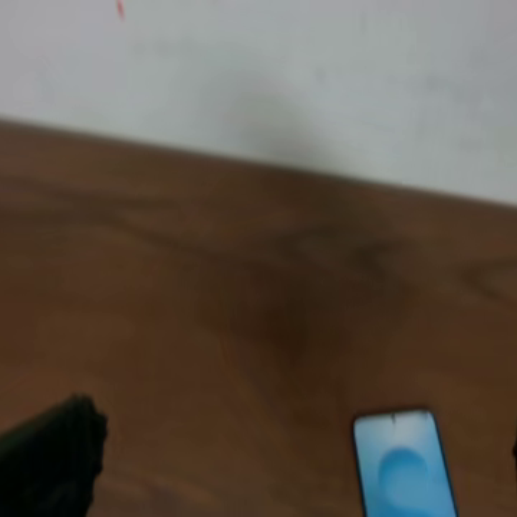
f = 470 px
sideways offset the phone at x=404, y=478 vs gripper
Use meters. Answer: right: 0.075
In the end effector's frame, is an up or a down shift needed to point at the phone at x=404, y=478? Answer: down
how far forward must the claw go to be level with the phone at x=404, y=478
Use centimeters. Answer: 19.5
